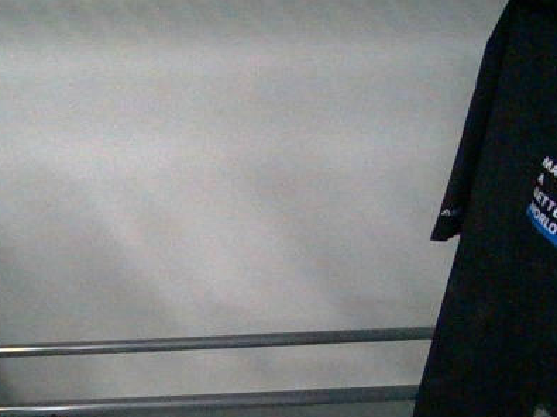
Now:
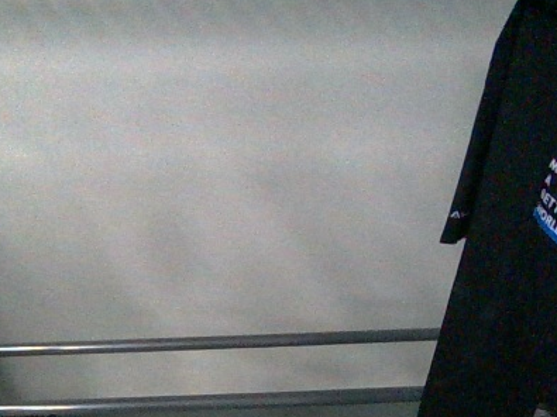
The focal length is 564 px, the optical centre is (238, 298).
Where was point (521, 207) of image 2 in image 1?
[513, 206]
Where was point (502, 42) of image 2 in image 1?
[494, 41]
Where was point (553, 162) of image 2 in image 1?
[546, 161]
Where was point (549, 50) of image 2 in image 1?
[541, 48]
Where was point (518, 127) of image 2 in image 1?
[511, 125]
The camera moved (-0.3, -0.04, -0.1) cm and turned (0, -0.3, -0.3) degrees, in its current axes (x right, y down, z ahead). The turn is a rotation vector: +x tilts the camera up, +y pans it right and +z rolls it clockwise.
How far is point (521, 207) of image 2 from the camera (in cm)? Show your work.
Match in image 1: (513, 206)
Lens distortion: small
With the camera's turn undone = (513, 206) rotated by (0, 0.3, 0.3) degrees = (517, 207)
Parallax in x = 517 - 521 = -4 px, too small to triangulate
Depth by eye ≈ 67.2 cm
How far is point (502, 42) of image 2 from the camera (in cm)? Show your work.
Match in image 1: (494, 41)
Lens distortion: small
With the camera's turn undone = (494, 41) rotated by (0, 0.3, 0.3) degrees = (499, 42)
Parallax in x = 499 - 502 = -3 px, too small to triangulate
Depth by eye ≈ 63.3 cm
